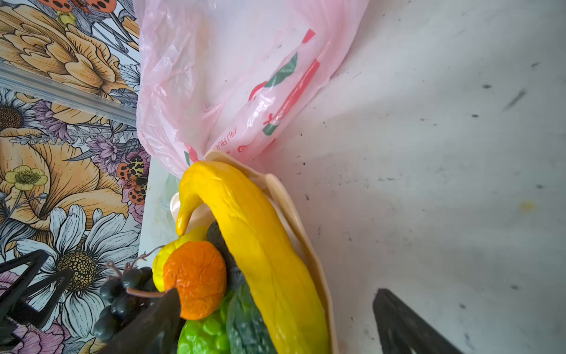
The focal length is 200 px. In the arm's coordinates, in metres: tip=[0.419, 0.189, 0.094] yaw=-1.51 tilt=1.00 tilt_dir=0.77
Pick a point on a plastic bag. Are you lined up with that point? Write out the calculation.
Plastic bag: pixel (238, 60)
Going straight down, the gripper lands at: (348, 277)
Gap right in the image ≈ -0.148 m
Gap up in the image ≈ 0.273 m
Image right, in the arm's axes = (cos(yaw), sin(yaw)) = (cos(-1.51), sin(-1.51)) = (0.061, -0.998)
Image up, in the arm's axes = (-sin(yaw), cos(yaw)) = (0.998, 0.061)
Move = gap right * image right + gap up * image up = -0.148 * (0.061, -0.998) + 0.273 * (0.998, 0.061) = (0.263, 0.164) m
Goal = tip + move = (0.419, 0.189) + (0.263, 0.164) = (0.682, 0.353) m
Distance to move = sqrt(0.263^2 + 0.164^2) = 0.310 m
Lined up (within 0.02 m)? 0.310 >= 0.02, so no
